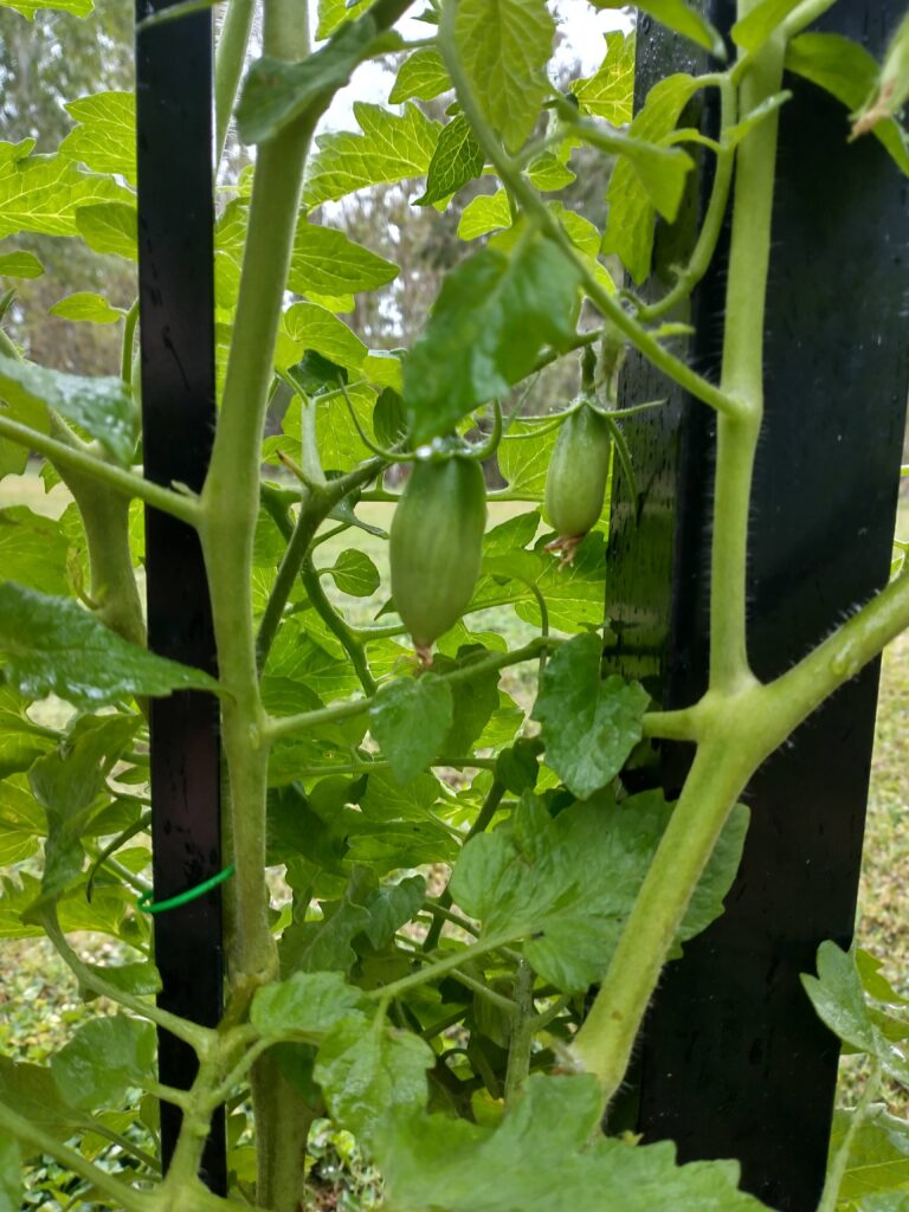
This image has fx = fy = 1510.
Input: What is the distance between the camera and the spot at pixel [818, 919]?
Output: 44.8 centimetres.
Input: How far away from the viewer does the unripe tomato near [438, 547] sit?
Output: 37.5 centimetres.
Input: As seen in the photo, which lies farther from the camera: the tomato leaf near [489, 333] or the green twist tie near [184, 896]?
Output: The green twist tie.
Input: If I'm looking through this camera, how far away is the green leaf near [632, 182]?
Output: 40.6 centimetres.
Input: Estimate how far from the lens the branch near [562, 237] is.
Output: 31.9 centimetres.
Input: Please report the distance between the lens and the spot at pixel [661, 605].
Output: 43.2 centimetres.
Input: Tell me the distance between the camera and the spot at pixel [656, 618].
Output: 43.6 centimetres.
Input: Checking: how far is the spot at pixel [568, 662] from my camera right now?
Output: 40.8 centimetres.
